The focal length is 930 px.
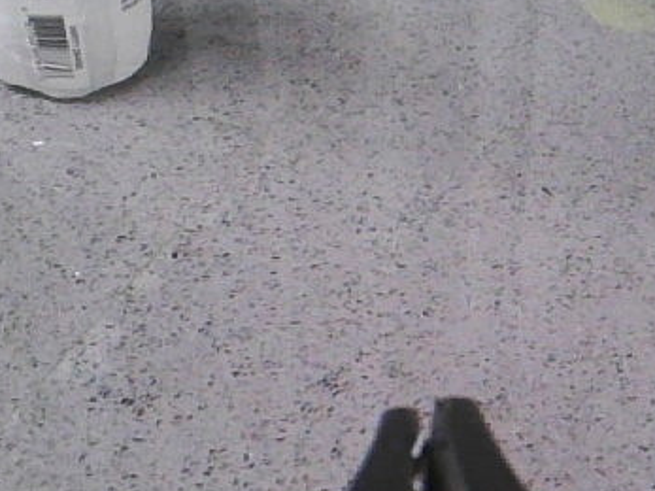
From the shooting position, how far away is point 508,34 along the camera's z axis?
0.468 m

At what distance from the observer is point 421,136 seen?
405 mm

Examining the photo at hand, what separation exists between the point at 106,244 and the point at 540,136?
0.189 metres

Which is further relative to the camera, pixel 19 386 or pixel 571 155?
pixel 571 155

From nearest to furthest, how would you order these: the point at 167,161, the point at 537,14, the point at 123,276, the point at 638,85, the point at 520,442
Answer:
the point at 520,442, the point at 123,276, the point at 167,161, the point at 638,85, the point at 537,14

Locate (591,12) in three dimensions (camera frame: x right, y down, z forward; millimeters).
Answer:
(142, -126, 487)

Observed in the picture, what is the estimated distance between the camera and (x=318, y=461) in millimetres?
288

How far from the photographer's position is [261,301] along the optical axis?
33.5cm

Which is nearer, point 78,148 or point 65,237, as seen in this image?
point 65,237

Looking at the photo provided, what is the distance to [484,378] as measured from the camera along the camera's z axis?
311mm

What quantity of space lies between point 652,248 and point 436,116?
0.380 ft

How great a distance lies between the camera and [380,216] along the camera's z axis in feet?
1.206

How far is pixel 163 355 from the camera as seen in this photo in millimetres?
318

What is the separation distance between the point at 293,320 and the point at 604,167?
15.8 centimetres

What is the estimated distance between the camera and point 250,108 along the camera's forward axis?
0.417 metres

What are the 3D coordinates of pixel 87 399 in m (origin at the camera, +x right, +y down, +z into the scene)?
(-0.075, 0.048, 0.306)

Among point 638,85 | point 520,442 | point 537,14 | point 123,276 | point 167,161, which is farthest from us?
point 537,14

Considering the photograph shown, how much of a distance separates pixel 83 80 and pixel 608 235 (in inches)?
9.05

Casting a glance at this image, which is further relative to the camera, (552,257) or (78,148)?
(78,148)

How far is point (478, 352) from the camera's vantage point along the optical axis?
12.54 inches

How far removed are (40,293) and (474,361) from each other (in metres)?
0.152

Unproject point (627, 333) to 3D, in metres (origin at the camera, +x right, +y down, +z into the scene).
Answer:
(0.107, 0.032, 0.325)

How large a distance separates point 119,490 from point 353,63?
0.239m
